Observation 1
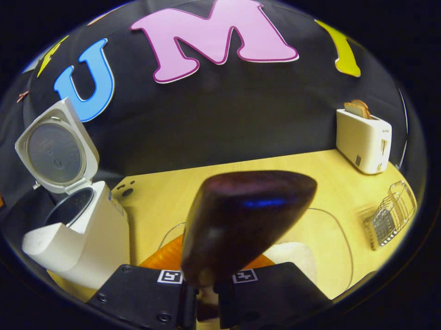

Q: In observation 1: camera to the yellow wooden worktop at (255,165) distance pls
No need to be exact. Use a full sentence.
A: The range from the camera to the yellow wooden worktop at (255,165) is 19 in.
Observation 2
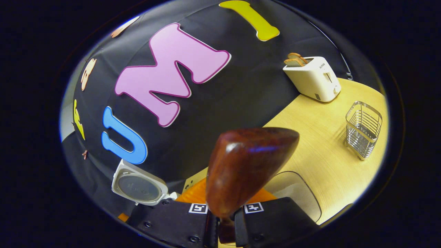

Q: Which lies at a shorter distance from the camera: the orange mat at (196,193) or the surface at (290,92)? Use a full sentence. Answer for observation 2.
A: The orange mat at (196,193) and the surface at (290,92) differ in depth, and the closer of them is the orange mat at (196,193).
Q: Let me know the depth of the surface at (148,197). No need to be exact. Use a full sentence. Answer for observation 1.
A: The surface at (148,197) appears at a camera distance of 18 in.
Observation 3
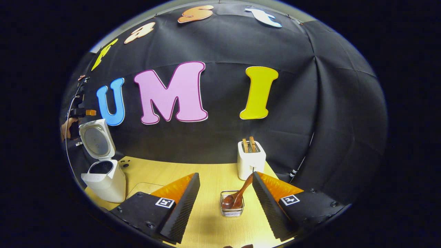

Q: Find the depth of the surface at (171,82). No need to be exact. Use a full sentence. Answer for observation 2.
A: The distance between the lens and the surface at (171,82) is 11 in.
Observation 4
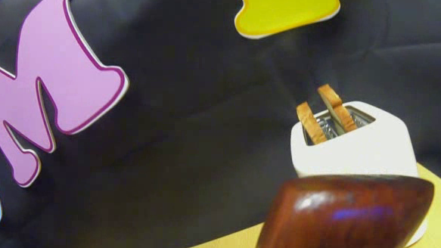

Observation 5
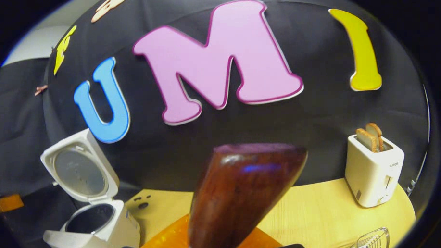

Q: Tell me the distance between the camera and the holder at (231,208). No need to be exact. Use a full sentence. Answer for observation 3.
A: The range from the camera to the holder at (231,208) is 10 in.
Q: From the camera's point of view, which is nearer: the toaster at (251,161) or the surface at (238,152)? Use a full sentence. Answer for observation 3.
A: Between the surface at (238,152) and the toaster at (251,161), the nearer to the camera turns out to be the toaster at (251,161).
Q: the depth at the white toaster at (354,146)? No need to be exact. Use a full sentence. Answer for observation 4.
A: The camera sees the white toaster at (354,146) at a depth of 7 in.
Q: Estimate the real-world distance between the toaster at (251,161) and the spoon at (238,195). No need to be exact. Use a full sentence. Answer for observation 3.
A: distance from the toaster at (251,161) to the spoon at (238,195) is roughly 8 in
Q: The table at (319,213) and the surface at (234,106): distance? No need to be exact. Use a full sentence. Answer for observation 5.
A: In the real scene, the table at (319,213) and the surface at (234,106) are separated by 16 in, point to point.
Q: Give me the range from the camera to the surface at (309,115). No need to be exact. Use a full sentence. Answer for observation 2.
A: As far as I can tell, the surface at (309,115) is 12 in from the camera.
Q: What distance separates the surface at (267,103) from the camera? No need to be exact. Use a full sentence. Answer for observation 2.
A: The camera sees the surface at (267,103) at a depth of 17 in.
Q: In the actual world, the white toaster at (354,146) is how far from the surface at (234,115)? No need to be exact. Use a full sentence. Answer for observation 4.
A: The vector from the white toaster at (354,146) to the surface at (234,115) has a length of 8 in.
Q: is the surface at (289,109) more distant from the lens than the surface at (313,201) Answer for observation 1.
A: Yes.
